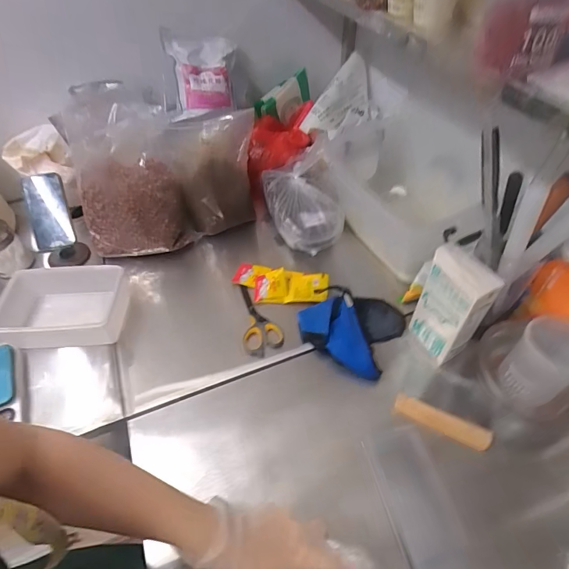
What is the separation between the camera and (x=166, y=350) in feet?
2.524

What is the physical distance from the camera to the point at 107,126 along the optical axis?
2.365 feet

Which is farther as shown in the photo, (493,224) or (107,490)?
(493,224)

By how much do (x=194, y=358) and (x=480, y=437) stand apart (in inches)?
20.15

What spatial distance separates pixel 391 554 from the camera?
0.516 m

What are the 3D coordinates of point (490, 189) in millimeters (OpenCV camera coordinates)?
(309, -143, 574)

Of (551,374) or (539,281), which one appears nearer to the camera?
(551,374)

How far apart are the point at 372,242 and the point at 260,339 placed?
0.326 metres

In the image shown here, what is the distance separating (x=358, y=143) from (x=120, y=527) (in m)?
0.869

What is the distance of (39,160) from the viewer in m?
0.908

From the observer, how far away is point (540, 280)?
25.88 inches

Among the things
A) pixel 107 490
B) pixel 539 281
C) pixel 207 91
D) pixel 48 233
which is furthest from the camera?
pixel 207 91

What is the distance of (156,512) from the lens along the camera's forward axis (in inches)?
14.45

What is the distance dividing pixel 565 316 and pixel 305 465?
50.2 cm

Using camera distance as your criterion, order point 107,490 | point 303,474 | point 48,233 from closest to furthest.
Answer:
1. point 107,490
2. point 303,474
3. point 48,233

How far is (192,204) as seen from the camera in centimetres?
86.8

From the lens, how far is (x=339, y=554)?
419mm

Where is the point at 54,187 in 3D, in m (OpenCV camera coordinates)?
(-0.522, -0.221, 0.871)

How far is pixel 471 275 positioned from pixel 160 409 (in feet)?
1.811

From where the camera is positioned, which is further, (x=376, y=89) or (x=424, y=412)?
(x=376, y=89)

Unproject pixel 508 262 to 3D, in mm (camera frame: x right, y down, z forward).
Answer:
(360, -36, 616)

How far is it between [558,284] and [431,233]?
217 millimetres

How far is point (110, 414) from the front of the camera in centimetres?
65.3
